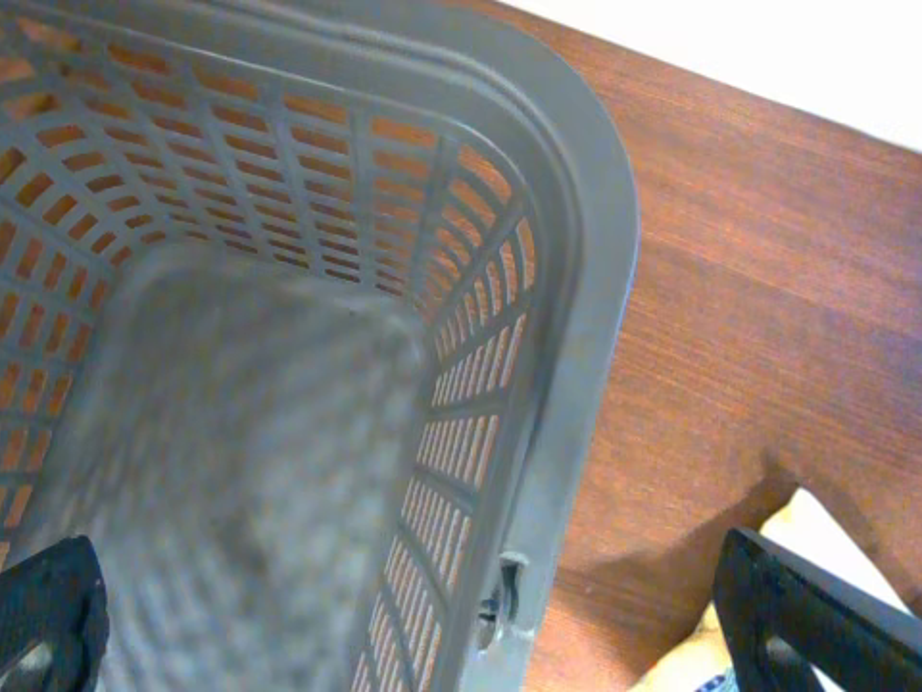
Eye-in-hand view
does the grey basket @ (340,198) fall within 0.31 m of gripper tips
Yes

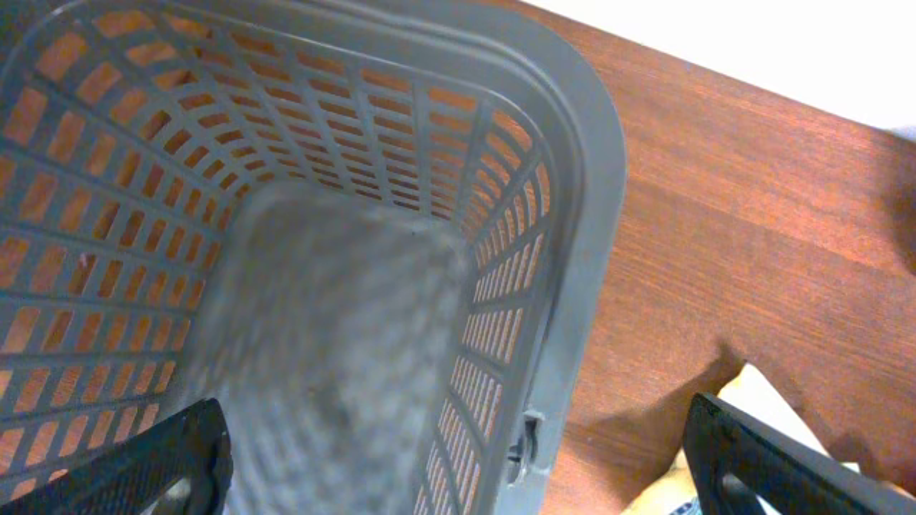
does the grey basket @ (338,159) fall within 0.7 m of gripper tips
Yes

